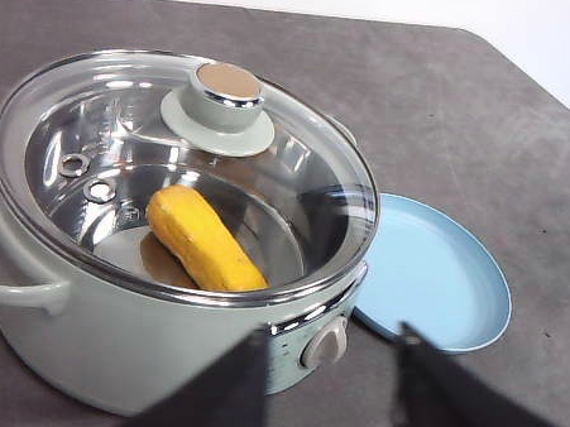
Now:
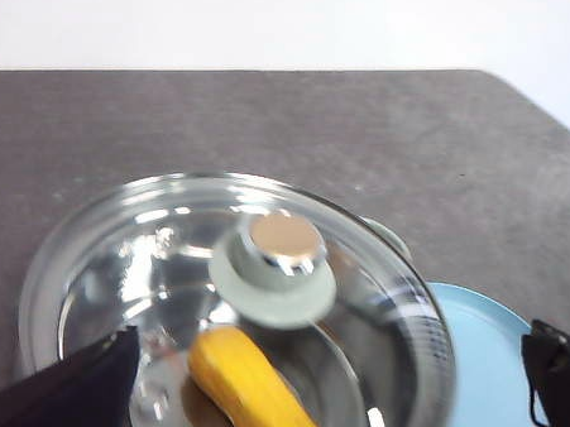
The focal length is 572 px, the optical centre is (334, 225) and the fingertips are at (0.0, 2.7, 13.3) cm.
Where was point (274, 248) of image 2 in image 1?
[218, 87]
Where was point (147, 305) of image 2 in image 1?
[115, 173]
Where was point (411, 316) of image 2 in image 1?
[348, 184]
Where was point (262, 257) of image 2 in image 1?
[206, 91]
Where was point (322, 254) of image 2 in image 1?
[263, 100]
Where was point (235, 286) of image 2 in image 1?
[184, 123]
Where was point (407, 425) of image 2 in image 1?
[331, 256]
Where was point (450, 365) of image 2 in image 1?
[375, 219]
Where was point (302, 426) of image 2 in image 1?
[243, 264]
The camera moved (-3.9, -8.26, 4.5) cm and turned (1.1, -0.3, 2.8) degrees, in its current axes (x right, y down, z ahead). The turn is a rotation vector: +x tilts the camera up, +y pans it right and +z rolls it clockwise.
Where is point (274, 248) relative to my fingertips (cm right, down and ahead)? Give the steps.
In image 1: (218, 87)
Lens distortion: small
Corrected for the turn = (218, 87) rotated by (-1.1, 0.3, -2.8) degrees = (215, 104)
Parallax in y = 104 - 248 = -144 px
Pixels from centre = 104 - 225 = -121 px
Depth = (focal length * move down - pixels from centre * move ahead) / parallax = (572 * (-8.26) - (-121) * 4.5) / (-144) = (-4724.72 - (-544.5)) / (-144) = -4180.22 / (-144) = 29.0 cm
Right of the camera = (x - centre x) * depth / focal length = (274 - 334) * 29.0 / 572 = -3.0 cm
Down from the camera = (y - centre y) * depth / focal length = (248 - 225) * 29.0 / 572 = 1.2 cm
From the fingertips = (right, down, depth) - fingertips = (-3.0, 1.2, 29.0) - (0.0, 2.7, 13.3) = (-3.0, -1.5, 15.7) cm
Between the fingers? no
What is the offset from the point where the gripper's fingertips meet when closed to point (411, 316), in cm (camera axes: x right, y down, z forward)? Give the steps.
In image 1: (348, 184)
Lens distortion: small
Corrected for the turn = (348, 184) rotated by (-1.1, 0.3, -2.8) degrees = (349, 194)
Parallax in y = 194 - 316 = -122 px
Pixels from centre = 194 - 225 = -31 px
Depth = (focal length * move down - pixels from centre * move ahead) / parallax = (572 * (-8.26) - (-31) * 4.5) / (-122) = (-4724.72 - (-139.5)) / (-122) = -4585.22 / (-122) = 37.6 cm
Right of the camera = (x - centre x) * depth / focal length = (411 - 334) * 37.6 / 572 = 5.1 cm
Down from the camera = (y - centre y) * depth / focal length = (316 - 225) * 37.6 / 572 = 6.0 cm
From the fingertips = (right, down, depth) - fingertips = (5.1, 6.0, 37.6) - (0.0, 2.7, 13.3) = (5.1, 3.3, 24.3) cm
Between the fingers? no
